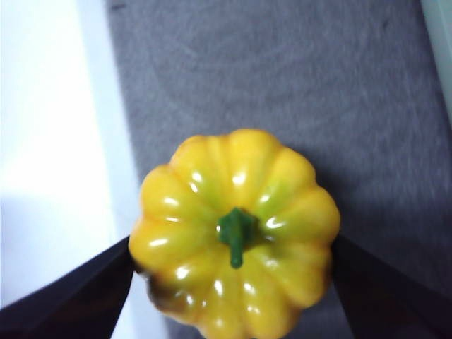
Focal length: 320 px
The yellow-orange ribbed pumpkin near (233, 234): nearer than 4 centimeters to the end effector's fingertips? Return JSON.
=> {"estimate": true}
